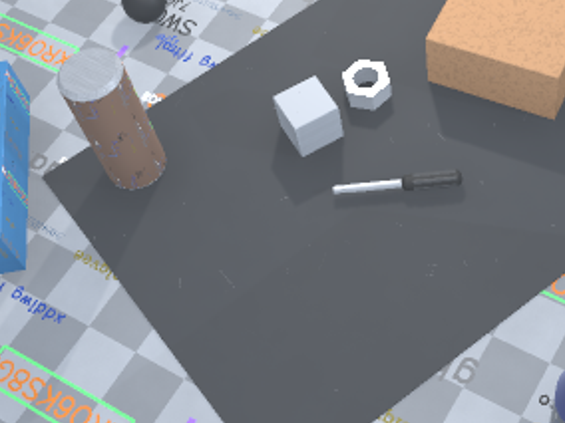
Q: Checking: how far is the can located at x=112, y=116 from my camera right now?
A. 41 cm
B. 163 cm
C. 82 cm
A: C
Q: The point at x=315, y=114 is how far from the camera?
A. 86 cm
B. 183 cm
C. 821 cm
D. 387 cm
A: A
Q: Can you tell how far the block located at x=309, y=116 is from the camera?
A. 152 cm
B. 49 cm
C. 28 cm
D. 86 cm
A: D
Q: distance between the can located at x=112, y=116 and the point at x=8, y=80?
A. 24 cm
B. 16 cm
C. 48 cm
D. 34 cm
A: B
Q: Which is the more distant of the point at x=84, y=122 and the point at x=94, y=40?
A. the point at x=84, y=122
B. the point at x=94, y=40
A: B
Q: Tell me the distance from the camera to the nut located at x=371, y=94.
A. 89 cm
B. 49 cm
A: A
